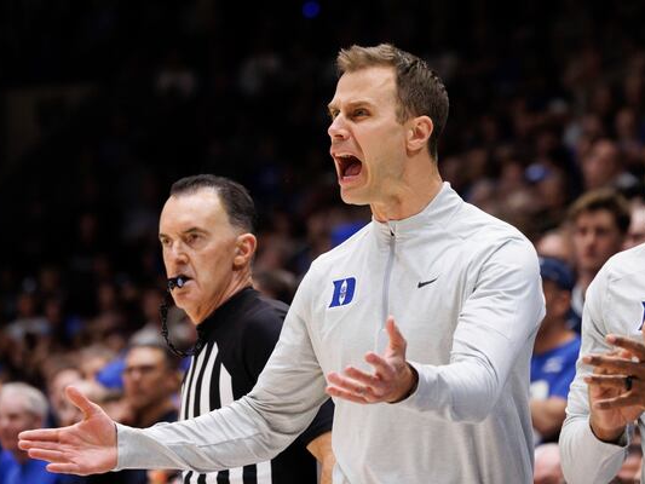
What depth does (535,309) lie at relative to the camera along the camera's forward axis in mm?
6206

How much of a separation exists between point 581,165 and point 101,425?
10453 mm

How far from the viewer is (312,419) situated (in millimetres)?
7434

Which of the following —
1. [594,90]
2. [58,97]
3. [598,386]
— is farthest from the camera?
[58,97]

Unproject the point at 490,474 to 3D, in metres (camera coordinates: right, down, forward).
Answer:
(0.43, 0.59, 6.31)

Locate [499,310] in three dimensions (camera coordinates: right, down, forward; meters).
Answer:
(0.42, 0.16, 6.00)

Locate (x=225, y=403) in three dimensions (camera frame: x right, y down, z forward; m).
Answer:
(-0.31, 0.52, 8.09)

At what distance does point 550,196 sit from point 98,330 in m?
6.46

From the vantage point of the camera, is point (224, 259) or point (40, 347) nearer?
point (224, 259)

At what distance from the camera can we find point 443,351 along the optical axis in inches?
249

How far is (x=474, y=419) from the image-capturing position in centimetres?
566

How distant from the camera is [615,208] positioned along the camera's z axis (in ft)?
39.0

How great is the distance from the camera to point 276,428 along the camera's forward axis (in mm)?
7110

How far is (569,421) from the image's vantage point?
6.74 metres

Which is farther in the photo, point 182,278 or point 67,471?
point 182,278

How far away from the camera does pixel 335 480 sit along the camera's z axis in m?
6.74

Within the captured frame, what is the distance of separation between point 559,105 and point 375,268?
521 inches

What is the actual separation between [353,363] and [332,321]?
0.76ft

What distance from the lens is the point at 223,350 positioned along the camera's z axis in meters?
8.34

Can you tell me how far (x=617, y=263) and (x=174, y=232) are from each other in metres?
2.26

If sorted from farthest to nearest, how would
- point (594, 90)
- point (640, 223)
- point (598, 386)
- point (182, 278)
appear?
point (594, 90) > point (640, 223) > point (182, 278) > point (598, 386)

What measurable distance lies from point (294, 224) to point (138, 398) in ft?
31.7

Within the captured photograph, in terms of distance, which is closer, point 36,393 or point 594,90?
point 36,393
